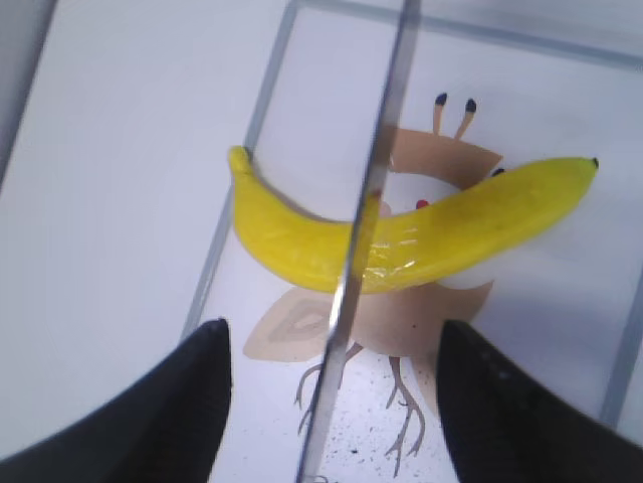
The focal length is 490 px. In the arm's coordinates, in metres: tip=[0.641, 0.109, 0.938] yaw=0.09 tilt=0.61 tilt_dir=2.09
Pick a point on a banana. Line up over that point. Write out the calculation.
Banana: at (423, 246)
Spot straight below the gripper: (405, 340)
Error right in the picture ≈ 0.013 m
Error up in the picture ≈ 0.044 m
Picture right, in the arm's axes = (cos(yaw), sin(yaw)) = (cos(0.09), sin(0.09)) = (0.996, 0.090)
Picture up, in the arm's axes = (-sin(yaw), cos(yaw)) = (-0.090, 0.996)
Move = error right × picture right + error up × picture up = 0.013 × (0.996, 0.090) + 0.044 × (-0.090, 0.996) = (0.009, 0.045) m
Target = tip + move = (0.641, 0.109) + (0.009, 0.045) = (0.650, 0.154) m
Distance to move = √(0.009² + 0.045²) = 0.046 m
Lined up before the move (within 0.02 m)? 0.046 ≥ 0.02, so no
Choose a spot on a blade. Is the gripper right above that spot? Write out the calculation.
Blade: at (345, 302)
Spot straight below the gripper: (405, 340)
Error right in the picture ≈ -0.030 m
Error up in the picture ≈ 0.019 m
Picture right, in the arm's axes = (cos(yaw), sin(yaw)) = (cos(0.09), sin(0.09)) = (0.996, 0.090)
Picture up, in the arm's axes = (-sin(yaw), cos(yaw)) = (-0.090, 0.996)
Move = error right × picture right + error up × picture up = -0.030 × (0.996, 0.090) + 0.019 × (-0.090, 0.996) = (-0.032, 0.016) m
Target = tip + move = (0.641, 0.109) + (-0.032, 0.016) = (0.609, 0.125) m
Distance to move = √((-0.032)² + 0.016²) = 0.036 m
Lined up (within 0.02 m)? 0.036 ≥ 0.02, so no
